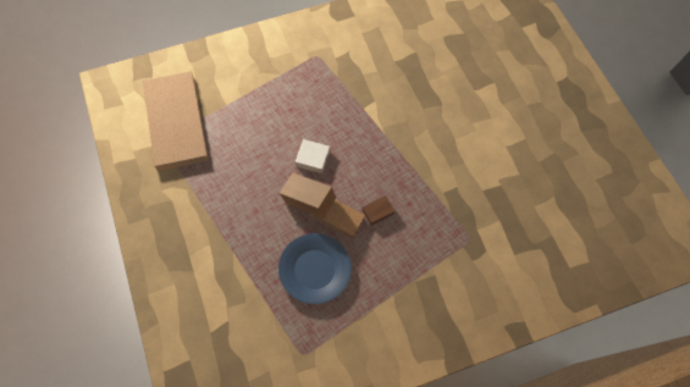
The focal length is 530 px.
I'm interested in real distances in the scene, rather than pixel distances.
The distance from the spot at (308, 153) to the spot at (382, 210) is 20.6 centimetres.
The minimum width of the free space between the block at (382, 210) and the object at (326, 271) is 7.9 centimetres.
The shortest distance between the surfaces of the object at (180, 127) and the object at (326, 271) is 27.1 centimetres.
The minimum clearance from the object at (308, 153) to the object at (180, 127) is 19.3 centimetres.
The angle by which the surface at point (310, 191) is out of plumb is 72°.
